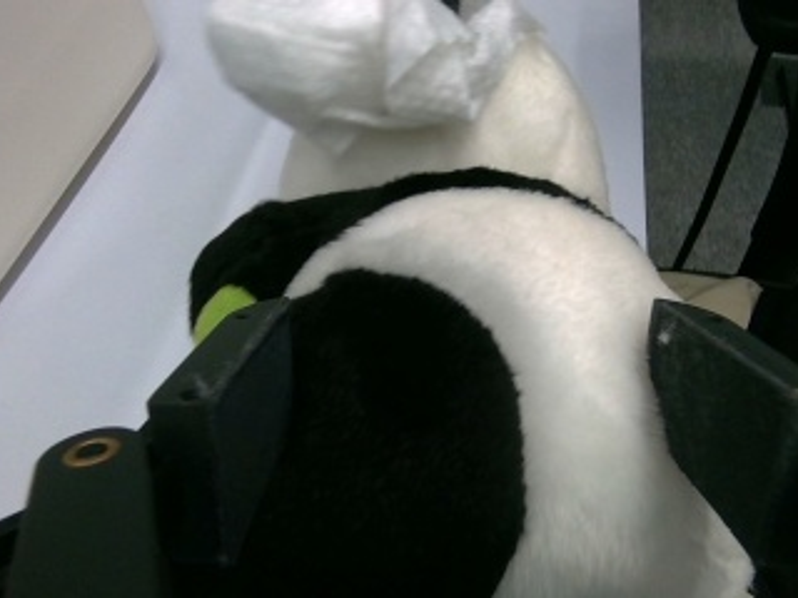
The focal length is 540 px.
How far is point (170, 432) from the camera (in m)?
0.063
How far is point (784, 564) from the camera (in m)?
0.066
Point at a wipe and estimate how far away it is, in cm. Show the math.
Position in the image: (357, 66)
Opposite edges: (225, 77), (499, 77)
Apparent size = 499 - 225 = 274 px
Actual size ≈ 6.8 cm
Depth = focal length * actual size / apparent size = 540 * 6.8 / 274 = 13.4 cm
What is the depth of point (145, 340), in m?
0.250
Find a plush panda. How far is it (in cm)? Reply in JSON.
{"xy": [477, 479], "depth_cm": 8.8}
